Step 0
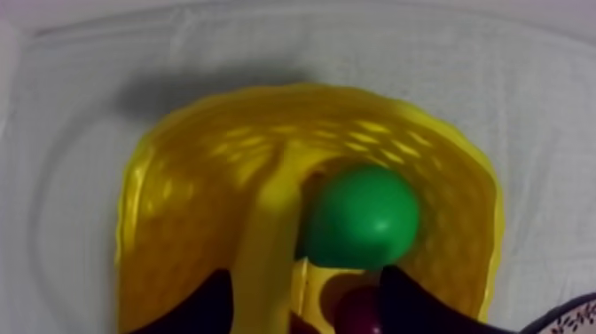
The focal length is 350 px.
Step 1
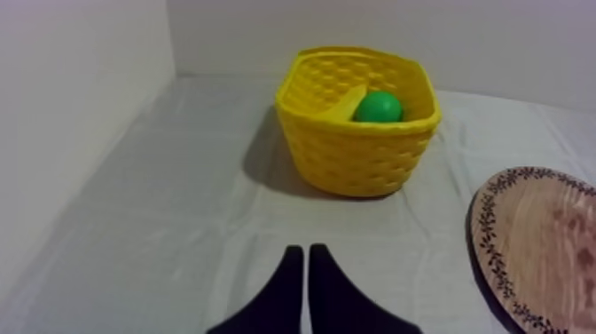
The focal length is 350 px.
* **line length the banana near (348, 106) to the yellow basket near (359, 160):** 180 mm
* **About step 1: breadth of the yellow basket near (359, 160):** 175 mm
